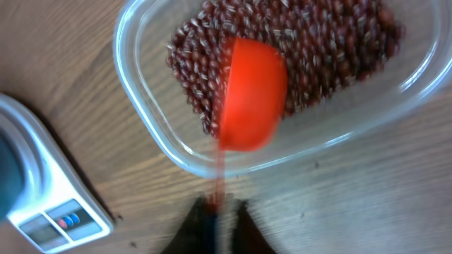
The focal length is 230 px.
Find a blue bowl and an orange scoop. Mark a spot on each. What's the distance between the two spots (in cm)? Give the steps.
Blue bowl: pixel (11, 176), depth ~ 22.9 cm
Orange scoop: pixel (256, 90), depth ~ 10.2 cm
Offset across the image ~ 23.8 cm
Depth offset = 22.9 - 10.2 = 12.7 cm
Straight-line distance = sqrt(offset across the image**2 + depth offset**2) = sqrt(23.8**2 + 12.7**2) = 27.0 cm
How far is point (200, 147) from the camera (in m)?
0.222
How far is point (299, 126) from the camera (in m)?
0.189
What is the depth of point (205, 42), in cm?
15.5
